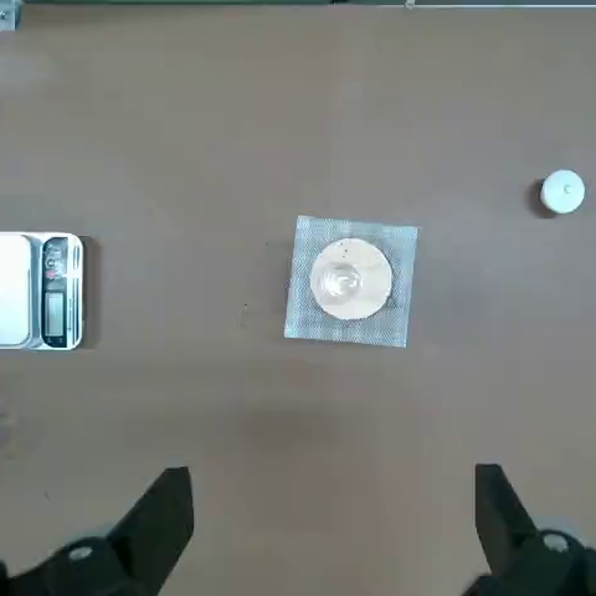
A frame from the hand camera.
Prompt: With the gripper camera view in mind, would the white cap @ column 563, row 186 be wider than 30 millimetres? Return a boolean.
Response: true

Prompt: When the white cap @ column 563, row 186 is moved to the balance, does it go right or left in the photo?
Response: left

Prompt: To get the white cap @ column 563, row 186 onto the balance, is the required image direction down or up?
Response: down

